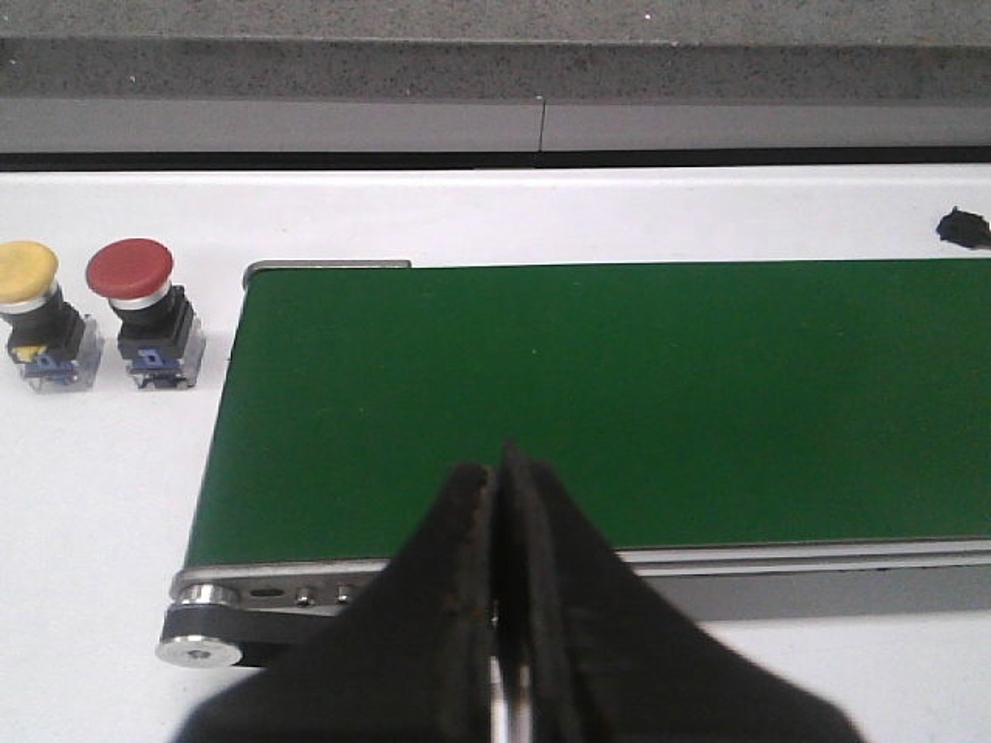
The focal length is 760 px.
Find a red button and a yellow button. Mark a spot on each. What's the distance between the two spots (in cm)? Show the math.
Red button: at (129, 270), depth ≈ 35.3 cm
Yellow button: at (28, 267), depth ≈ 35.2 cm
Gap across the image ≈ 4.5 cm
Depth gap = 35.3 - 35.2 = 0.1 cm
Straight-line distance = √(gap across the image² + depth gap²) = √(4.5² + 0.1²) = 4.5 cm
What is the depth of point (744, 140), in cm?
53.9
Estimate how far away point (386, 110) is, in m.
0.499
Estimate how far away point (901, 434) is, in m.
0.317
